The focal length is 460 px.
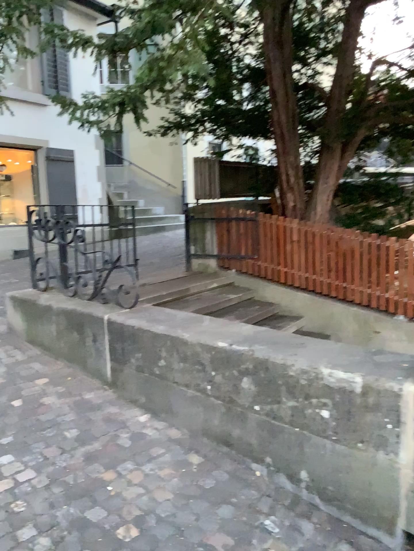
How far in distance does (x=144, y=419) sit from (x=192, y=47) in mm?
2164

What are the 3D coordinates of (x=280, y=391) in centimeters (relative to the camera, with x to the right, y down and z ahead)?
(37, 61, 230)

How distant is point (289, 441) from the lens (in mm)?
2289

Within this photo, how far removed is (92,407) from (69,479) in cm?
76

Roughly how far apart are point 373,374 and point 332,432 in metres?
0.34

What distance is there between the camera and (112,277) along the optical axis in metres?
3.55

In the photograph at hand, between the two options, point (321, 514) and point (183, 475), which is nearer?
point (321, 514)

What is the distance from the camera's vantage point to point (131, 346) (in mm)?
3123

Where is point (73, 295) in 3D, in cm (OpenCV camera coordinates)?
(-111, 21, 384)

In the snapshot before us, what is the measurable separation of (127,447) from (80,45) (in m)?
2.42

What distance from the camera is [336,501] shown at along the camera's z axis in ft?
7.02

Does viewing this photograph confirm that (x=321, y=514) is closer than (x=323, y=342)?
Yes

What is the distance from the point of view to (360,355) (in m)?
2.21

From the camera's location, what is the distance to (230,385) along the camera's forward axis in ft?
8.28

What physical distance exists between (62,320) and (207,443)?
165cm

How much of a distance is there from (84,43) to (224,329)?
6.37ft

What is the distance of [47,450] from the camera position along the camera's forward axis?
2553 millimetres

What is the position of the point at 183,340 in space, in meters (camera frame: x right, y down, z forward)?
(-0.14, 0.42, 2.73)

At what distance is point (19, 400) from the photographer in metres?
3.08

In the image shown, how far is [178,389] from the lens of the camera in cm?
282
